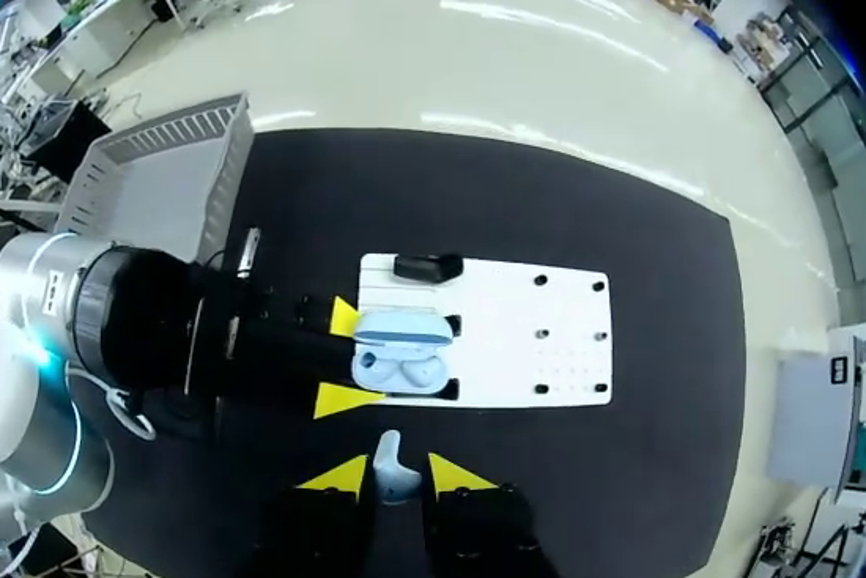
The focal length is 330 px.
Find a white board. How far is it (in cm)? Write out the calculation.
Position in the image: (503, 358)
Edge pixels: (482, 407), (488, 262)
Span in pixels = √((488 − 482)² + (407 − 262)²) = 145 px
True span ≈ 15.6 cm
Distance from the camera = focal length × true span ÷ span in pixels = 330 × 15.6 ÷ 145 = 35.5 cm
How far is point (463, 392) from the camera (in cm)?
33.8
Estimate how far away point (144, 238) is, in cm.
35.3
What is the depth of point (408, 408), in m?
0.34
